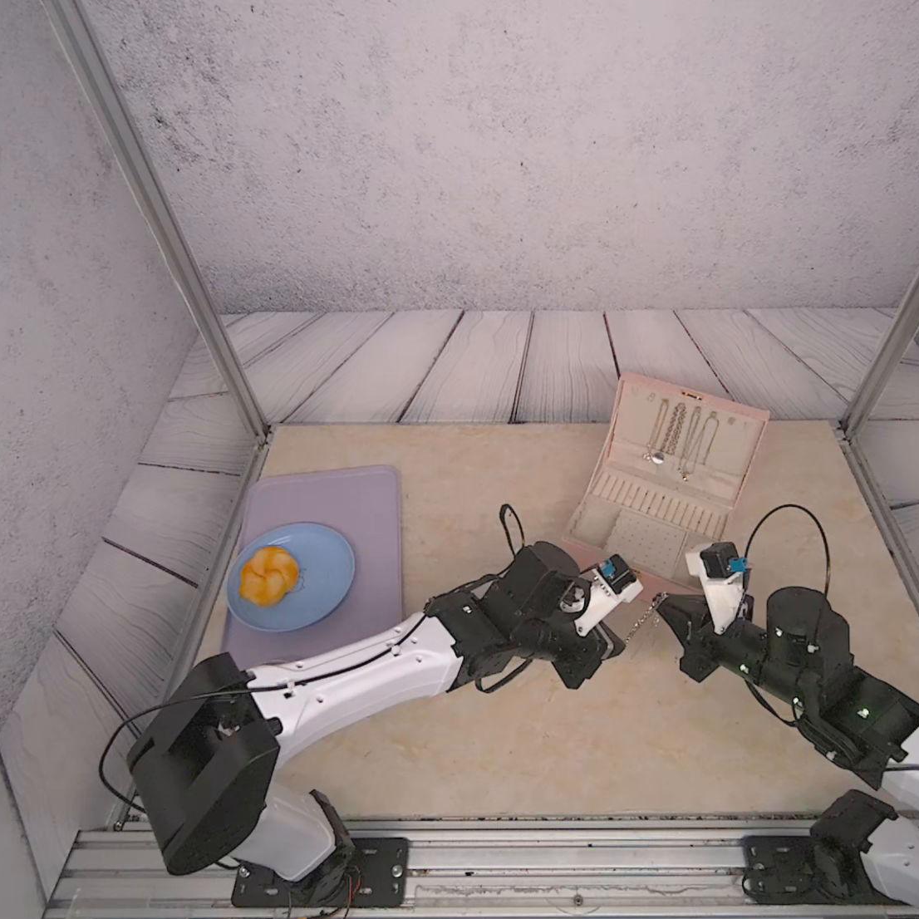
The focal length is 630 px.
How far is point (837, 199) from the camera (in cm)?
93.3
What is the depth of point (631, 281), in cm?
103.8
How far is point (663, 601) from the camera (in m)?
0.741
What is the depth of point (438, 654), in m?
0.551
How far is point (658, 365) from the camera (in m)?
1.164
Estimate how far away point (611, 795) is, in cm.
81.0
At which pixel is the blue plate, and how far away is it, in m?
(326, 557), 1.026 m
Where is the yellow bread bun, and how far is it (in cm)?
(267, 577), 97.8 cm
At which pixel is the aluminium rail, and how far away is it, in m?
(488, 882), 0.744 m
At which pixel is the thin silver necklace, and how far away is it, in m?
(714, 423), 0.961 m
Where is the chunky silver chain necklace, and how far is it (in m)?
(671, 439), 1.009 m
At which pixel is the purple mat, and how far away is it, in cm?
(371, 521), 107.7 cm
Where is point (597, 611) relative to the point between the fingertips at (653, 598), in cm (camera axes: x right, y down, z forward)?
-7.4, 0.2, -5.7
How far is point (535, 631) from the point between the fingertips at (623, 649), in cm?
16.5
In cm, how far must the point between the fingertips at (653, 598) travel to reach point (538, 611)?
18.7
